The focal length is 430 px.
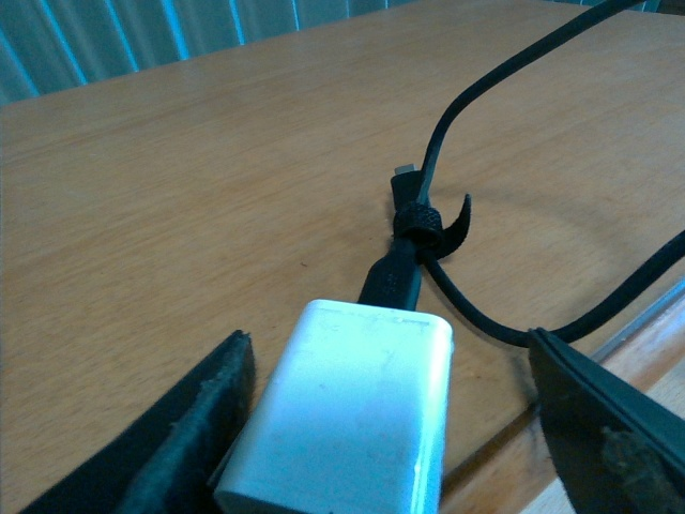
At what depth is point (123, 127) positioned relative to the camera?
0.998 feet

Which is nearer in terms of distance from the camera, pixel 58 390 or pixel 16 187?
pixel 58 390

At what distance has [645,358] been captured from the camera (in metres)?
0.12

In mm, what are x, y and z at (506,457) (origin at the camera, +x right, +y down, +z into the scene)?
(40, 47, 102)

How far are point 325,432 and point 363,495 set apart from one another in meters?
0.01

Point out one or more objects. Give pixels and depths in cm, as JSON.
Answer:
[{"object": "charger", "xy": [349, 413], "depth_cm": 8.1}]

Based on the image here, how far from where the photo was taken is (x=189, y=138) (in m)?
0.27

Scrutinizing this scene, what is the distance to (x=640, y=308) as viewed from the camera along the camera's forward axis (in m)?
0.13

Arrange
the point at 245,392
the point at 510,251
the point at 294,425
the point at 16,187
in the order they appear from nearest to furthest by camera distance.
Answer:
the point at 294,425 < the point at 245,392 < the point at 510,251 < the point at 16,187

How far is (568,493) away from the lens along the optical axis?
0.273 feet

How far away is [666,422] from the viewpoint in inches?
2.61

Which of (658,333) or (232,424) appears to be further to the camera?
(658,333)

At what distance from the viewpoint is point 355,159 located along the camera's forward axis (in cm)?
22.4

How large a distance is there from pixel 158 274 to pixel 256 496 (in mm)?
113

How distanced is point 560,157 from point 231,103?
235 mm

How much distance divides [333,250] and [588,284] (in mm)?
88

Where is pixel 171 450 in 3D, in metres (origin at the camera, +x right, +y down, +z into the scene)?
(-0.028, 0.030, 0.069)

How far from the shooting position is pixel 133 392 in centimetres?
12.0
